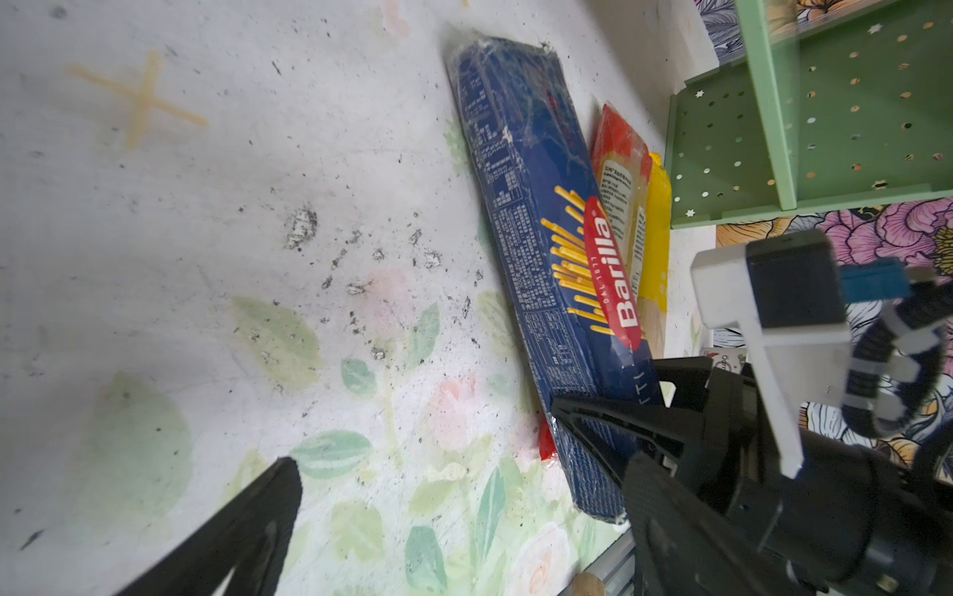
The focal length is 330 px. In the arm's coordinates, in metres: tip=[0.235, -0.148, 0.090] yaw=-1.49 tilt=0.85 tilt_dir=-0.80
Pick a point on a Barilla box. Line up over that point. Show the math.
Barilla box: pixel (567, 280)
Where the gripper would land: (343, 410)
Error right in the image ≈ 0.110 m
Error up in the image ≈ 0.058 m
Image right, in the arm's axes = (cos(yaw), sin(yaw)) = (cos(-1.49), sin(-1.49)) = (0.081, -0.997)
Image up, in the arm's axes = (-sin(yaw), cos(yaw)) = (0.997, 0.081)
Move = error right × image right + error up × image up = 0.110 × (0.081, -0.997) + 0.058 × (0.997, 0.081) = (0.067, -0.105) m
Target = tip + move = (0.235, -0.148) + (0.067, -0.105) = (0.302, -0.253) m
Distance to move = √(0.067² + (-0.105)²) = 0.125 m
Lined up to begin with (within 0.02 m)? 0.125 ≥ 0.02, so no
